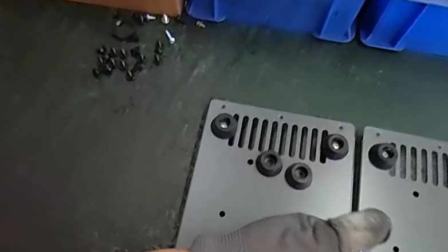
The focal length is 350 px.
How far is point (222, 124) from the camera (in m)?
0.337
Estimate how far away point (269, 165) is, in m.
0.323
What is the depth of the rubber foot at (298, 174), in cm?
32.4
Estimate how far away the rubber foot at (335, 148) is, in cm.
33.5
